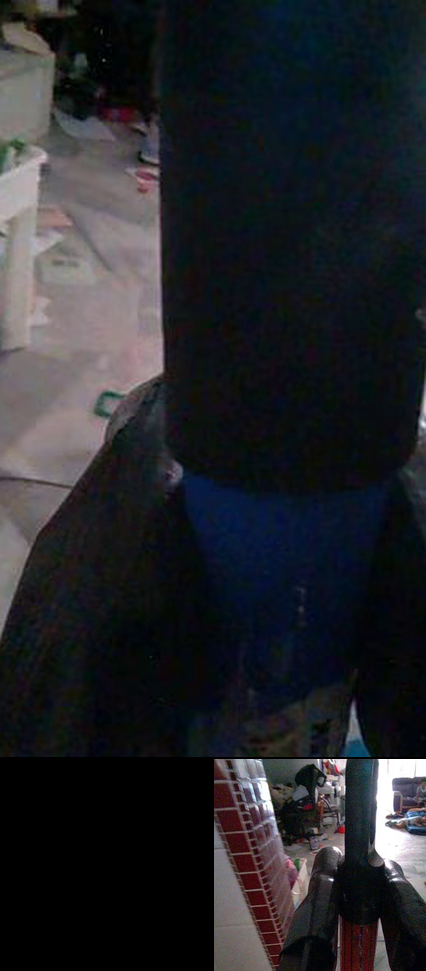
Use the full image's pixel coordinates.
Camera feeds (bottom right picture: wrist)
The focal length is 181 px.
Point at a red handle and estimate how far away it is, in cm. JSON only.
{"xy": [358, 946], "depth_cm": 9.3}
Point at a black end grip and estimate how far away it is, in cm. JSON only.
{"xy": [358, 808], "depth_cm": 6.6}
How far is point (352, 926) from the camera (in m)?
0.087
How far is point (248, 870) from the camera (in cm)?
42.7
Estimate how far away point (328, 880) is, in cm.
7.6
